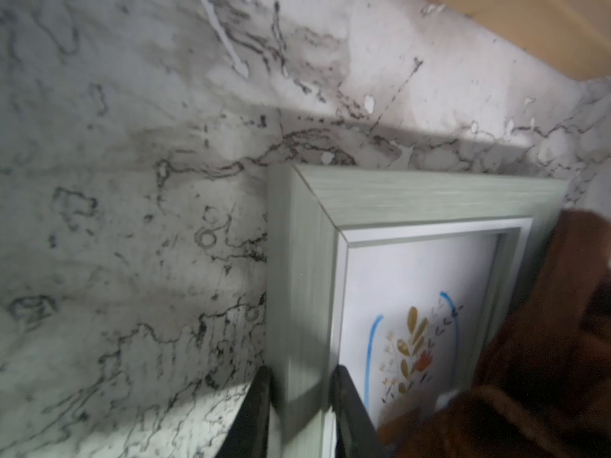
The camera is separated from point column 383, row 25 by 0.090 m.
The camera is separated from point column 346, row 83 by 0.089 m.
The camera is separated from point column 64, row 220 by 0.061 m.
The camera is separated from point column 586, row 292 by 0.125 m.
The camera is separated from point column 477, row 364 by 0.150 m.
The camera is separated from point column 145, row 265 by 0.071 m.
